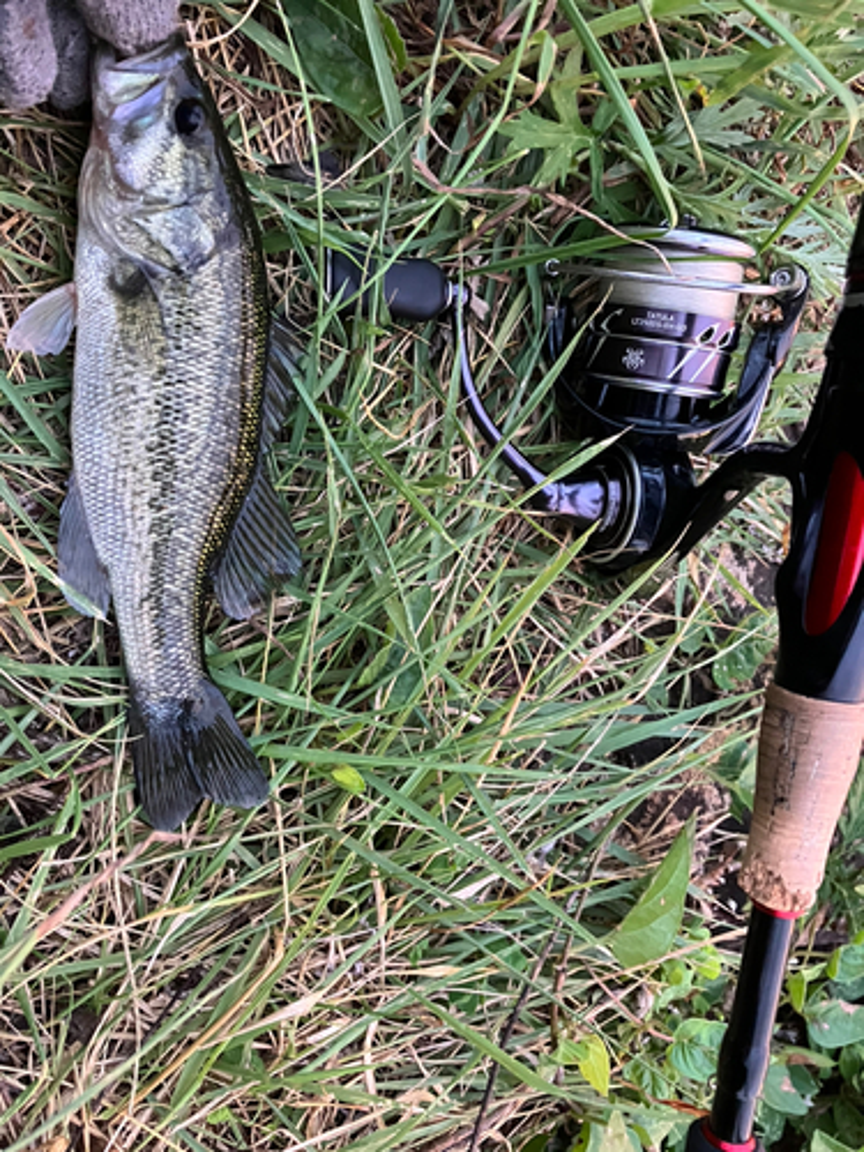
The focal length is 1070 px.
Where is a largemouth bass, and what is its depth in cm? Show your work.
Position in the image: (167, 420)
Edge pixels: (153, 54), (187, 814)
Size in pixels = √((187 − 153)² + (814 − 54)²) = 761 px
Physical size ≈ 23.5 cm
Depth = focal length × physical size / size in pixels = 1070 × 23.5 / 761 = 33.0 cm
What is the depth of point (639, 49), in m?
0.393
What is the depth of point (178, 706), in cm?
35.2
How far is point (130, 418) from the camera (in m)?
0.328
